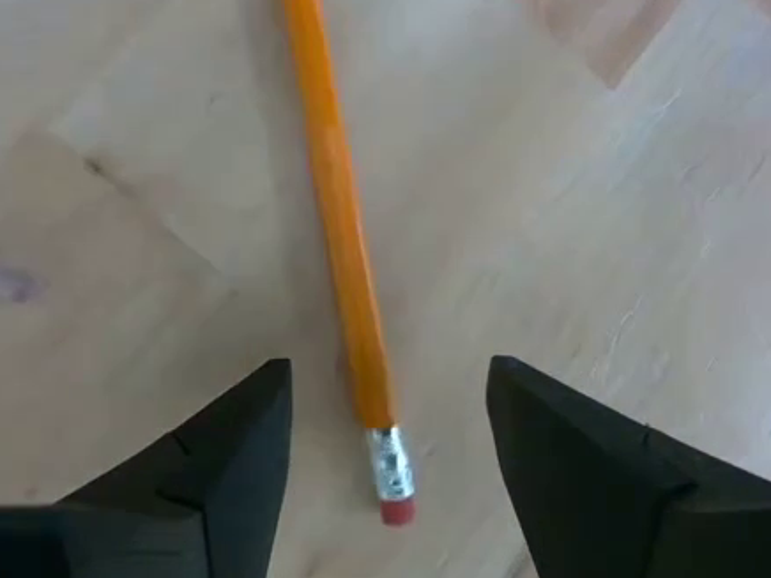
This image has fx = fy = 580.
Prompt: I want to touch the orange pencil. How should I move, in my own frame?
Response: Left 0.5 inches / up 1.4 inches / forward 1.0 inches.

